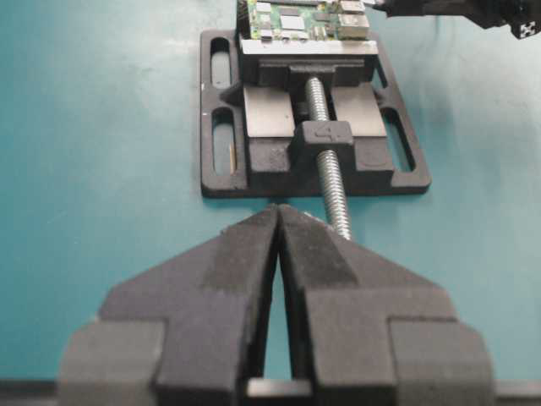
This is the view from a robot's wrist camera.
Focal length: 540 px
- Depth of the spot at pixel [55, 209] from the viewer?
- about 14.1in
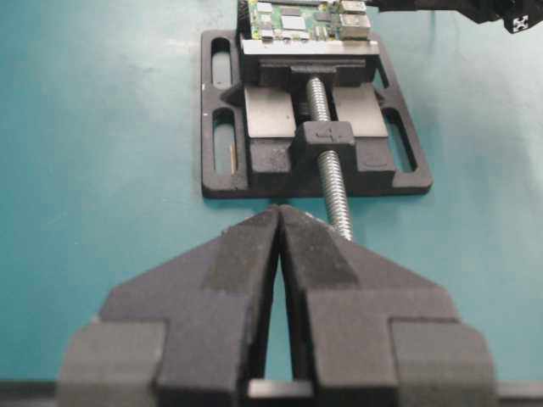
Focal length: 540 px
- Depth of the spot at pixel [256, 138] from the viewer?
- about 14.8in
